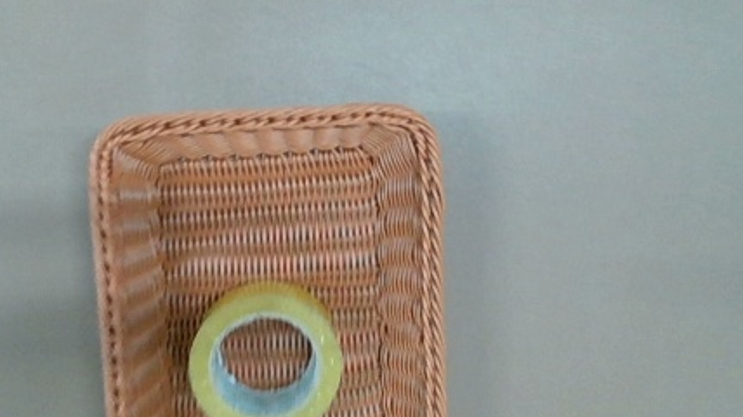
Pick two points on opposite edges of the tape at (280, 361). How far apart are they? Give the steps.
Actual span ≈ 11.3 cm
Endpoints: (188, 361), (342, 361)
Span in pixels = 342 − 188 = 154 px
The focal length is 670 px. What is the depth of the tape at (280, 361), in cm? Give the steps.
Depth = focal length × actual span / span in pixels = 670 × 11.3 / 154 = 49.2 cm
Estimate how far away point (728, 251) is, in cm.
55.3
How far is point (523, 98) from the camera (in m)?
0.534
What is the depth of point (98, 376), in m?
0.538
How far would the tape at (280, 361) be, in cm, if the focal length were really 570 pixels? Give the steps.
Depth = focal length × actual span / span in pixels = 570 × 11.3 / 154 = 41.8 cm
